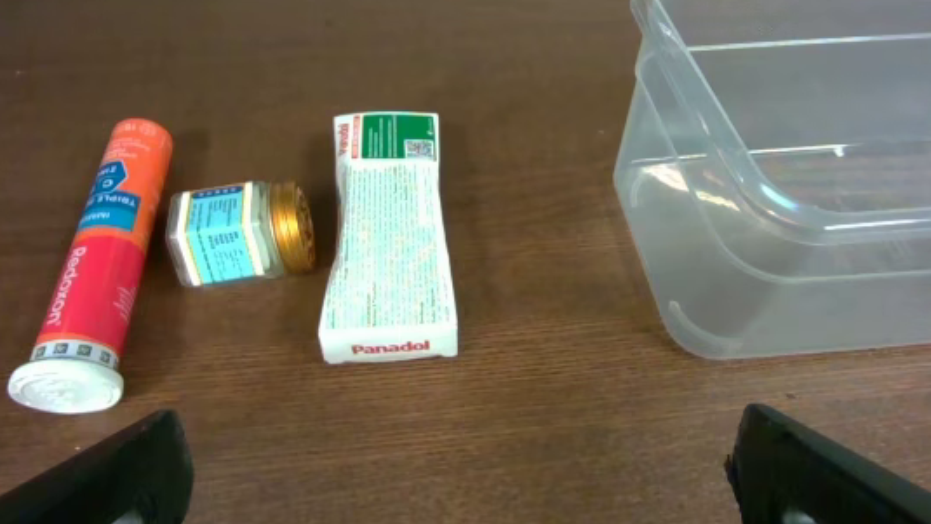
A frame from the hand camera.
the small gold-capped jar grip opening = 4cm
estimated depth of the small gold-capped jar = 22cm
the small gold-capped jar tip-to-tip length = 5cm
